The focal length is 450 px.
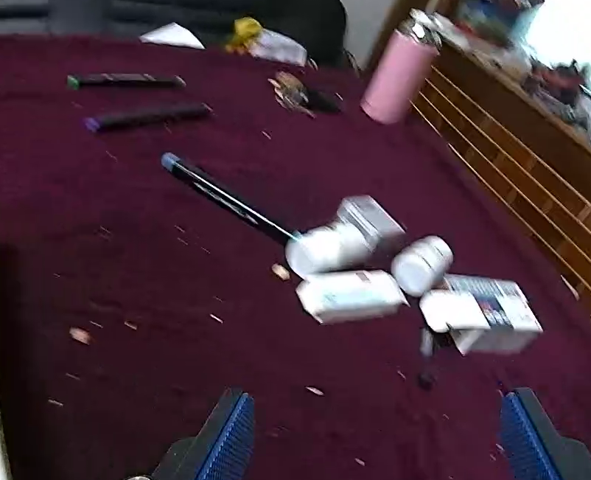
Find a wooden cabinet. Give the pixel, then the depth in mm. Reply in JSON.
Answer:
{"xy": [557, 197], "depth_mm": 978}

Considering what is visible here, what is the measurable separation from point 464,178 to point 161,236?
1.476 feet

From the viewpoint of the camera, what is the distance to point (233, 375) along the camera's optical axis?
0.871ft

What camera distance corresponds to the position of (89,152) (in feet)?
1.27

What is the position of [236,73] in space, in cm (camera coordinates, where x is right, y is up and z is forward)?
(-9.4, 24.7, 63.9)

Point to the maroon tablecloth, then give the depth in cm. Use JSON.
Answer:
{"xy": [115, 300], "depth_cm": 27.9}

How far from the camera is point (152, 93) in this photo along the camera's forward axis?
51.1 cm

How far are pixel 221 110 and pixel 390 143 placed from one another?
24.1 centimetres

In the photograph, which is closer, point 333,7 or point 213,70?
point 213,70

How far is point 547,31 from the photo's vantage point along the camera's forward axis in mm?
1147

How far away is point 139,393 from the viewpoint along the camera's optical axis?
9.26 inches

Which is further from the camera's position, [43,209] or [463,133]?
[463,133]

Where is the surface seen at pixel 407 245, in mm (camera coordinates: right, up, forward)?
(110, -5, 437)

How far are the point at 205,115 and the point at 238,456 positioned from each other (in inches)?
17.98

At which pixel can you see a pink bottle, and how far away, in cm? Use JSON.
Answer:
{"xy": [399, 71], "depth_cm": 63.2}

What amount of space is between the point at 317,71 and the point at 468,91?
67.7cm

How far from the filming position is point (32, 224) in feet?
0.99

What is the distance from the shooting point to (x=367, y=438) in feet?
0.84

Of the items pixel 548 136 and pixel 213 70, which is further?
pixel 548 136

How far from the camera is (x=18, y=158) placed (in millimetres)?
349
